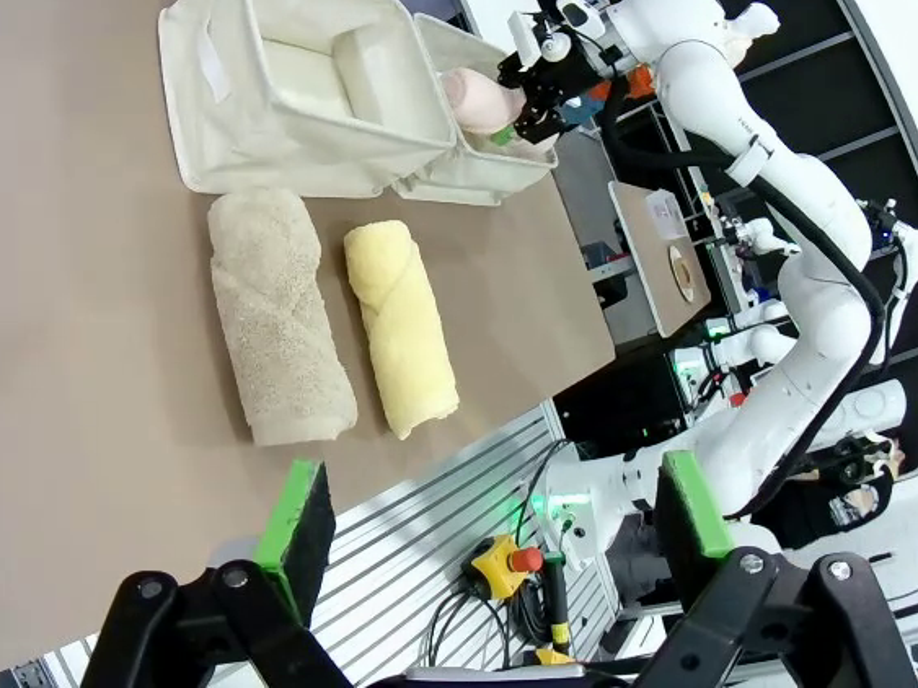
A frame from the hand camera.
**1 inch wide hole, the yellow towel at <403, 326> pass or not**
nope

**Please tell me the depth of the yellow towel at <403, 326> as seen from the camera. [inches] Reply in plain English.**
In camera coordinates, the yellow towel at <403, 326> has a depth of 22.8 inches.

**please estimate depth for the tan towel at <278, 315>
[inches] Reply in plain English.**
The range from the camera to the tan towel at <278, 315> is 16.9 inches.

**Measure the straight-line distance from the tan towel at <278, 315> to the yellow towel at <403, 326>. [inches] Reply in plain English.**
distance from the tan towel at <278, 315> to the yellow towel at <403, 326> is roughly 6.7 inches

